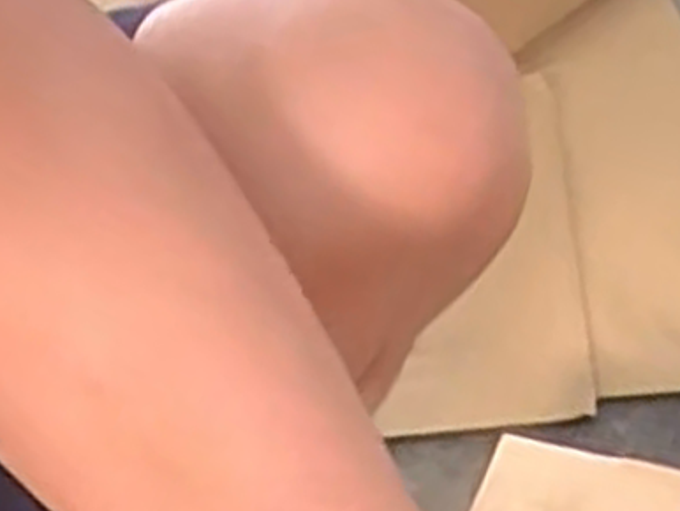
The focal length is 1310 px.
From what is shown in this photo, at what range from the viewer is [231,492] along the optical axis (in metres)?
0.255

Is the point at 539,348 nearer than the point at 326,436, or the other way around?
the point at 326,436

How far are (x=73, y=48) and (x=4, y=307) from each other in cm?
6.8

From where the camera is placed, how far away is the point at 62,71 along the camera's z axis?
0.308 m

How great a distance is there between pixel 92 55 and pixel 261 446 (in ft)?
0.363

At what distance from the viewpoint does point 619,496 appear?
61.4 centimetres

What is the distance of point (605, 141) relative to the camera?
87.1cm

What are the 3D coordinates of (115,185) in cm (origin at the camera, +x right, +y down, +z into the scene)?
(-4.8, -1.5, 28.8)

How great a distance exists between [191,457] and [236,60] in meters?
0.134

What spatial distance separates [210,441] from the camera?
10.23 inches

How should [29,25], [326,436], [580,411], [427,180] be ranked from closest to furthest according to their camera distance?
[326,436]
[29,25]
[427,180]
[580,411]

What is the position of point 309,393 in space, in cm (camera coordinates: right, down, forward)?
(-0.6, 2.8, 27.1)

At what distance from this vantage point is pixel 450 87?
0.362 meters

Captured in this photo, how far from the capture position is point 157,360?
271 mm

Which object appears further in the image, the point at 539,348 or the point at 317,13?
the point at 539,348

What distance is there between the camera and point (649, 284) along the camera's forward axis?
32.03 inches

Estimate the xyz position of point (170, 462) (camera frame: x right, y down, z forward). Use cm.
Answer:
(-3.3, 4.0, 26.2)

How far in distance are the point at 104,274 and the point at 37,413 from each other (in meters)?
0.031

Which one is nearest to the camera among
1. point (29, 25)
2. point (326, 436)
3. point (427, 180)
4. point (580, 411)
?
point (326, 436)

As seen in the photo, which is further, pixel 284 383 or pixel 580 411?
pixel 580 411

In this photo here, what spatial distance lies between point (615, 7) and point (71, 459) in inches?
29.66

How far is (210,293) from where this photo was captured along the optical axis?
0.279 meters

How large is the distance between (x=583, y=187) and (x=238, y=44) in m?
0.535
